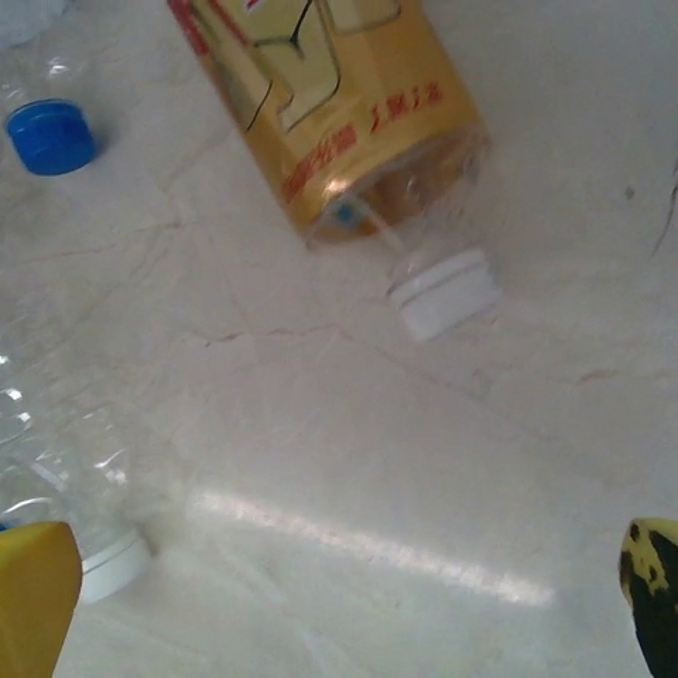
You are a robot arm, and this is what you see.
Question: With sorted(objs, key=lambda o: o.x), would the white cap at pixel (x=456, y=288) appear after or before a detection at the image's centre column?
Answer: After.

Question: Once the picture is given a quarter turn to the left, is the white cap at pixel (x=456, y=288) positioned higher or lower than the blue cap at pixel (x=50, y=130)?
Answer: Higher.

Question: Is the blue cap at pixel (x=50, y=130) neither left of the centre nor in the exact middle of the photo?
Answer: No.

